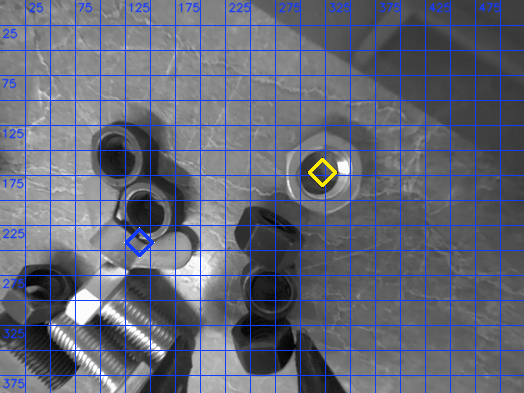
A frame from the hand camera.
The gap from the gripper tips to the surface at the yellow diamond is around 7.0 centimetres.
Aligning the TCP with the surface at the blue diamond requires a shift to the left.
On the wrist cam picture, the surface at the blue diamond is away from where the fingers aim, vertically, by 3.7 centimetres up.
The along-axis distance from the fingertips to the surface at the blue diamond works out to 1.7 centimetres.
